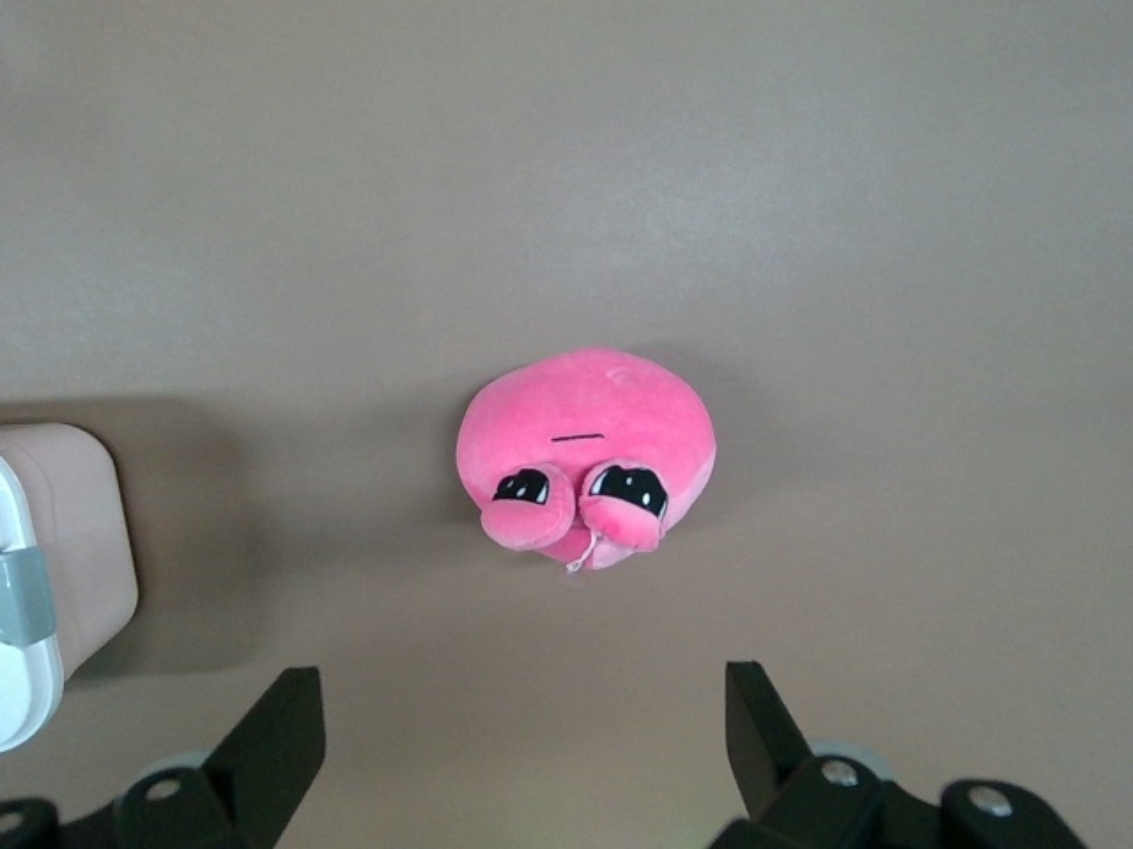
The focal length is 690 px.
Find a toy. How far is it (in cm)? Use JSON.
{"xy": [588, 446], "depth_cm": 44.4}
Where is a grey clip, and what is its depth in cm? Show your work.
Location: (25, 584)
Opposite edges: (28, 549), (28, 646)
Apparent size = 646 - 549 = 97 px
Actual size ≈ 6.6 cm
Distance from the camera = focal length × actual size / apparent size = 690 × 6.6 / 97 = 46.9 cm
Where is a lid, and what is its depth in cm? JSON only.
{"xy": [29, 644], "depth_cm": 46.2}
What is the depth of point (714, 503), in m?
0.593
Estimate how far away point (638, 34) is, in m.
0.527
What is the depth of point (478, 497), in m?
0.494
